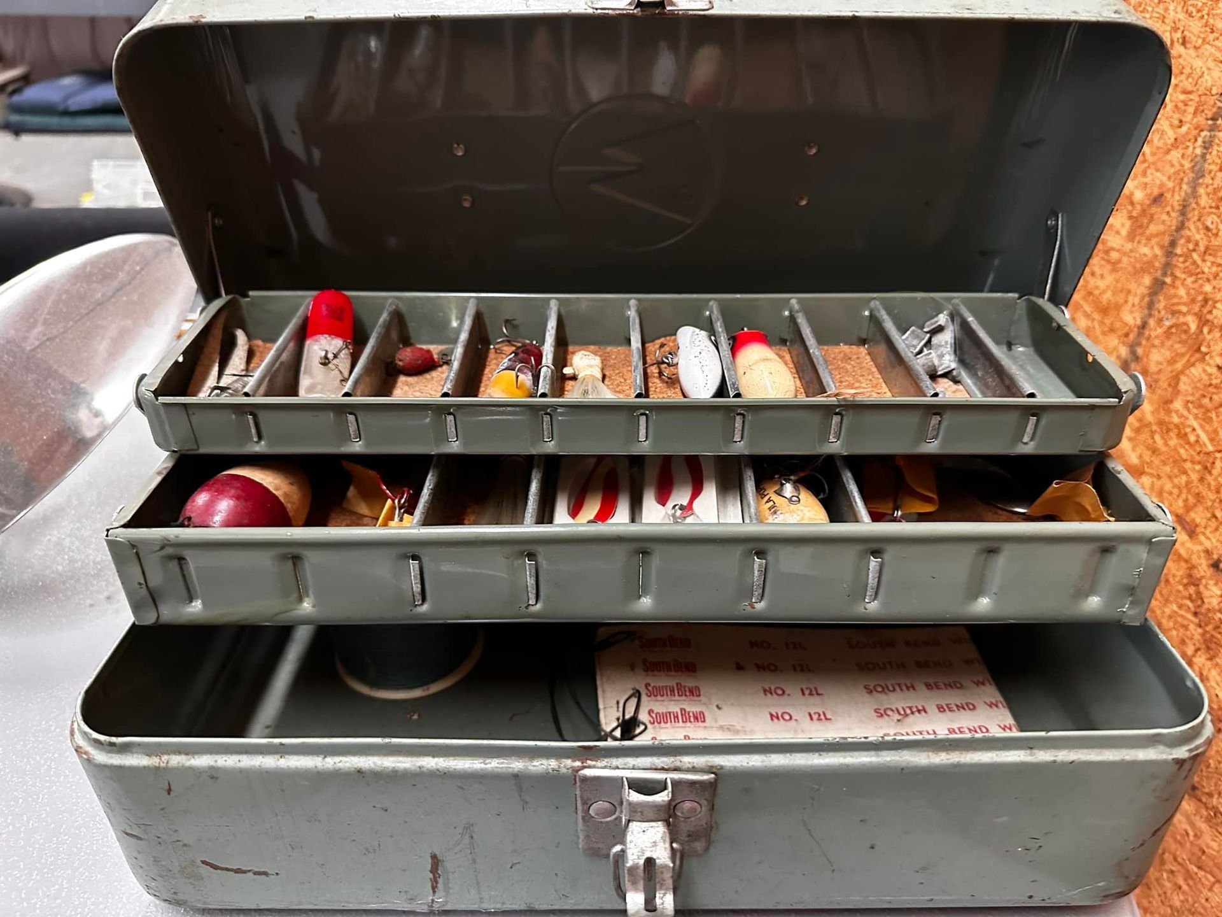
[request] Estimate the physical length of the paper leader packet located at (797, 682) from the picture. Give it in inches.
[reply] 6 inches
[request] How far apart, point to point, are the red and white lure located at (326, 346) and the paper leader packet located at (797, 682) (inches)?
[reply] 8 inches
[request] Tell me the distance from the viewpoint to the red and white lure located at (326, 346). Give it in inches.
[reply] 13 inches
